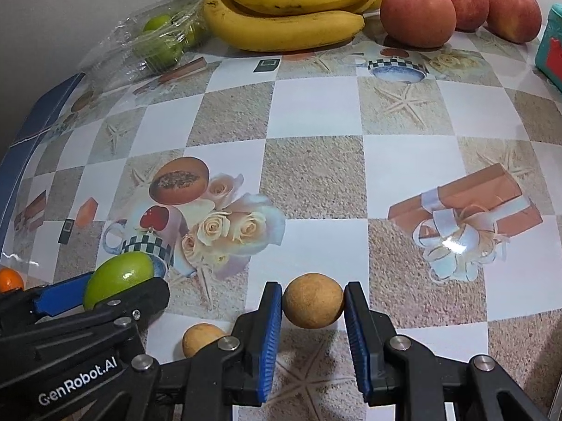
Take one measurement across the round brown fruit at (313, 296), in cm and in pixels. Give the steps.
Real span ≈ 2.4 cm
Endpoints: (313, 273), (313, 329)
Span in the image = 329 - 273 = 56 px
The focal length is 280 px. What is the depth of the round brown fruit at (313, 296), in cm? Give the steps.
Depth = focal length · real span / span in the image = 280 · 2.4 / 56 = 12.0 cm
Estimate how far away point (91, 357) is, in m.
0.064
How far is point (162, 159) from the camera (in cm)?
20.2
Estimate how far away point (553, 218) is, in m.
0.137
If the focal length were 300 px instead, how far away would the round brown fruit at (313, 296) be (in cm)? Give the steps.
Depth = focal length · real span / span in the image = 300 · 2.4 / 56 = 12.9 cm
